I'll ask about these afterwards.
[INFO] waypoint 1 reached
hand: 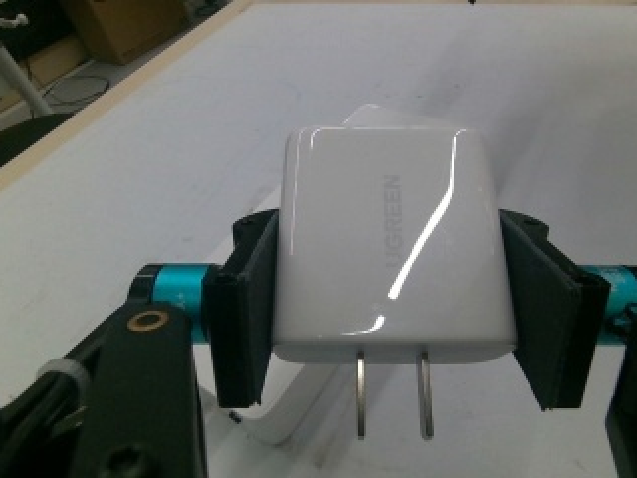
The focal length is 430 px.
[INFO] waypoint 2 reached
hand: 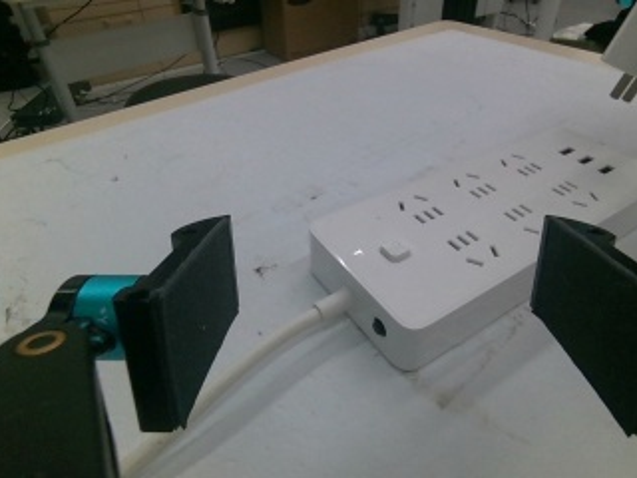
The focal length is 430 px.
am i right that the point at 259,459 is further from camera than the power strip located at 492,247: No.
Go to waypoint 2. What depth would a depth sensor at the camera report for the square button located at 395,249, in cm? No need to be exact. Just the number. 20
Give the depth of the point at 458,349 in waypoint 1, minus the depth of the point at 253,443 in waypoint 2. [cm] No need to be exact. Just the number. -9
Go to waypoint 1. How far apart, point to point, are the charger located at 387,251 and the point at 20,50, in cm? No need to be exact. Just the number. 263
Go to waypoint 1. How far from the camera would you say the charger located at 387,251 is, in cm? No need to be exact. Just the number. 9
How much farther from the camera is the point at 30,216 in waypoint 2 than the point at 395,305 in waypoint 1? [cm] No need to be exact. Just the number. 21
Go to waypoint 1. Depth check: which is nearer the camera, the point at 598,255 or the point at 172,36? point at 598,255
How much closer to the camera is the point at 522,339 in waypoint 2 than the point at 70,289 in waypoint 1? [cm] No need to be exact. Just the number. 9
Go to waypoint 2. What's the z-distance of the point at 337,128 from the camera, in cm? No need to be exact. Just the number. 38
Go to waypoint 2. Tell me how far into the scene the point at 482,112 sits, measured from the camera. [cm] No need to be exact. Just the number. 39
